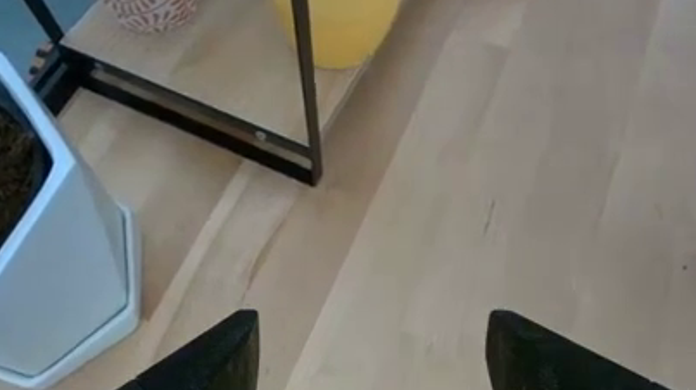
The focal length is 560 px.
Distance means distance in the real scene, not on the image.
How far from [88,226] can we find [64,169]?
0.037 meters

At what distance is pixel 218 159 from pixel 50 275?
168 millimetres

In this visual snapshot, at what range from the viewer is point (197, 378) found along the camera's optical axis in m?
0.072

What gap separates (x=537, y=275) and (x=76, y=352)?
0.911 feet

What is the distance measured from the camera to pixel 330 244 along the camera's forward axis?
36.0 cm

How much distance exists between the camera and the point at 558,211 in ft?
1.223

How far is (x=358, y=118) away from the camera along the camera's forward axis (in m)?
0.409

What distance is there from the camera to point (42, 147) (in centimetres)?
23.6

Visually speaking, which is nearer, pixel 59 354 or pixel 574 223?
pixel 59 354

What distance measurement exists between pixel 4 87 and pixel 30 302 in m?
0.099

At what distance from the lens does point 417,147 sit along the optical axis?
0.396 meters

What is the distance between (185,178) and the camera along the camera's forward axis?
0.383 meters

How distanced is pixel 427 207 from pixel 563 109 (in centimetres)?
13.0

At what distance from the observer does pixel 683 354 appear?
0.328 metres

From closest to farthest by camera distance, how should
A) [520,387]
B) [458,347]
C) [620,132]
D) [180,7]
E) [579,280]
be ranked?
[520,387]
[458,347]
[579,280]
[180,7]
[620,132]

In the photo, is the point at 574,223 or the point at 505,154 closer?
the point at 574,223

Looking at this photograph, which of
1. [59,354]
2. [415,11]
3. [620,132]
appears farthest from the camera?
[415,11]

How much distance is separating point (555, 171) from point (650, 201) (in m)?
0.063

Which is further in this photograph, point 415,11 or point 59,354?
point 415,11

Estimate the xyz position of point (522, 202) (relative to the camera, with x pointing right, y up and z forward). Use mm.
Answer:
(115, -6, 376)

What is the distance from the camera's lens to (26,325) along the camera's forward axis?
243 mm

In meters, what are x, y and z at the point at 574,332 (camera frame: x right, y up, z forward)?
(0.134, -0.082, 0.334)

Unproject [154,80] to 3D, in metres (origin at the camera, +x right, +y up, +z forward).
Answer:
(-0.128, 0.075, 0.367)
